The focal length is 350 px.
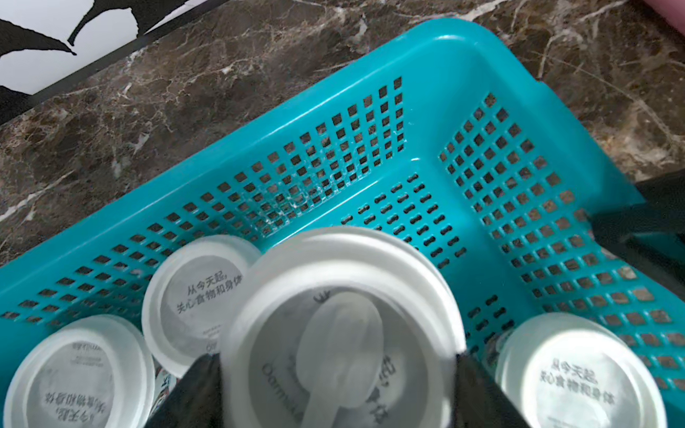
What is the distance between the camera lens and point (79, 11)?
0.994 ft

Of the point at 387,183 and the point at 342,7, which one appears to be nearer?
the point at 387,183

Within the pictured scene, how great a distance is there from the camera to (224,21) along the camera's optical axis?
323 millimetres

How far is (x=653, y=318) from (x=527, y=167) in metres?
0.089

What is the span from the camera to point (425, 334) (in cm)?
9.4

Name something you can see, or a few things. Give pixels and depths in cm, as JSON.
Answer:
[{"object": "yogurt cup", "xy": [340, 297], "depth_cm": 10.0}]

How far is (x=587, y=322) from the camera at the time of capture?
0.610 ft

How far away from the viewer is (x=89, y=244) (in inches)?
7.05

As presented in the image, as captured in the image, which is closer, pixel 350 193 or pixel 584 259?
pixel 584 259

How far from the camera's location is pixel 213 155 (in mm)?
183

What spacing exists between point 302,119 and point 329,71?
14.1cm

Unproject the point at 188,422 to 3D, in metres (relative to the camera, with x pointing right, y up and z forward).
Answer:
(-0.032, -0.040, 0.078)

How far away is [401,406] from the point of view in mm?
98

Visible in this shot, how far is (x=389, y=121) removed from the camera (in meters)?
0.229

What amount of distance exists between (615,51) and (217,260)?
0.354 meters

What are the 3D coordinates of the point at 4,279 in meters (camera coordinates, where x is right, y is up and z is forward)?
(-0.164, -0.029, 0.175)

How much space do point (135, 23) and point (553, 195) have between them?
39.6 centimetres

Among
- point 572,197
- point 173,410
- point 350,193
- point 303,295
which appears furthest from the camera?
point 350,193
